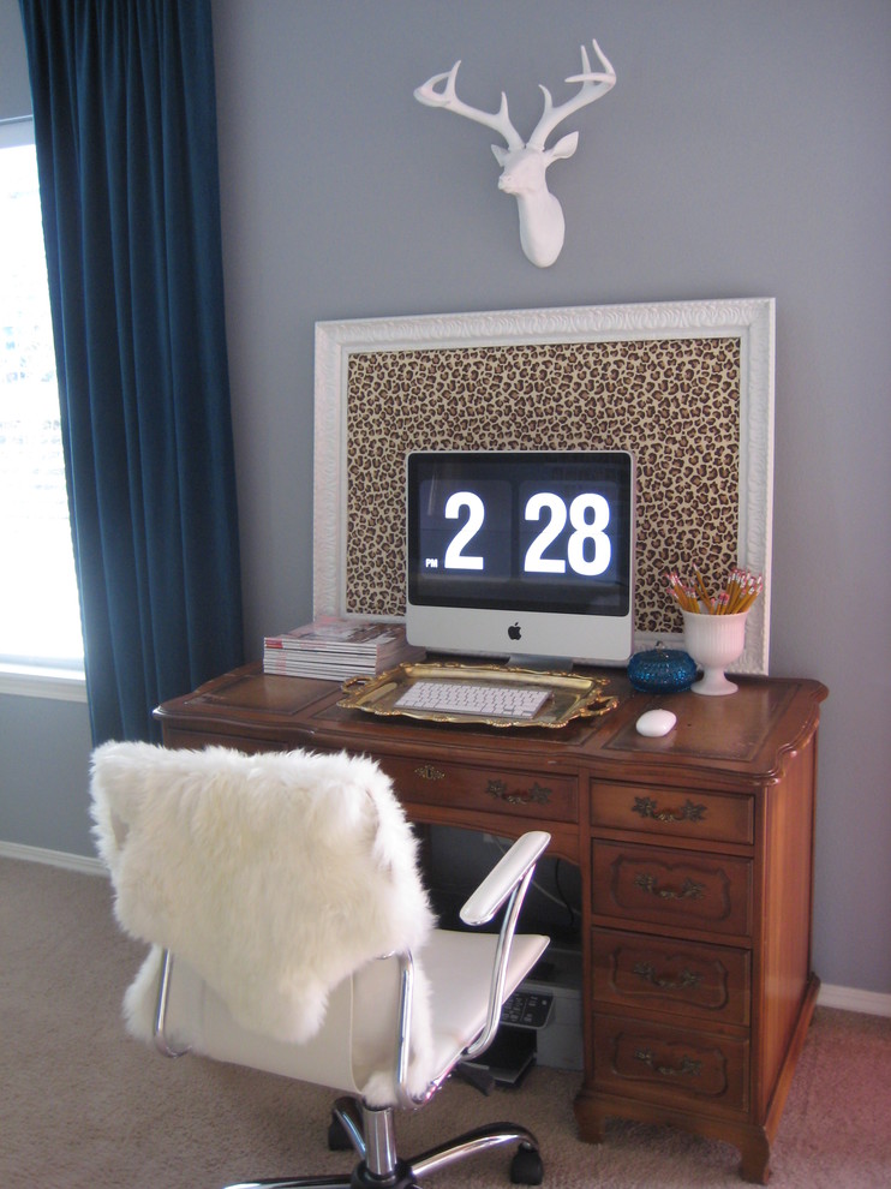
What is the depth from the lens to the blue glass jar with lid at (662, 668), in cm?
216.0
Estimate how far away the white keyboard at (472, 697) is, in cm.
211.5
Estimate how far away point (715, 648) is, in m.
2.150
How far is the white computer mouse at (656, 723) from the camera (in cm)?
194.1
